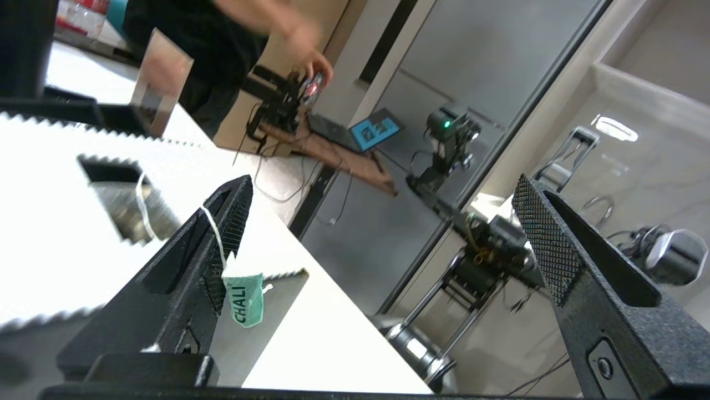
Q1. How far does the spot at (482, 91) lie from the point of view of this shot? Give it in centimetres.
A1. The spot at (482, 91) sits about 131.9 cm away.

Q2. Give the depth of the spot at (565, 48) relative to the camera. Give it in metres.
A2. It's about 1.168 m away.

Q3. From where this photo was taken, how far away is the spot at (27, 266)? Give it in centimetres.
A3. I'd say 11.1 cm.

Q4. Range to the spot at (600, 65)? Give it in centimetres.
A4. Around 130.2 cm.

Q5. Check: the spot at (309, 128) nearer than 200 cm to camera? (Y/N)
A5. Y

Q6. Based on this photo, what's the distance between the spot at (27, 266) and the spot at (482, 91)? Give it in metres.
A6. 1.399 m or so.

